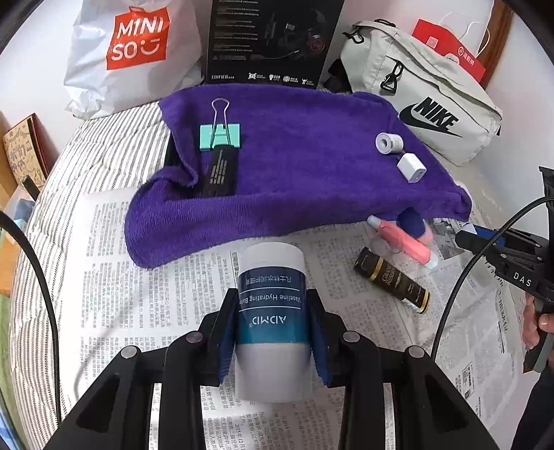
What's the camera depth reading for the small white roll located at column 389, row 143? 255mm.
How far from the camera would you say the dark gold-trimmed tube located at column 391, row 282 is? 156mm.
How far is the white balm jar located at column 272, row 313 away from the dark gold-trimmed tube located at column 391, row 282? 118mm.
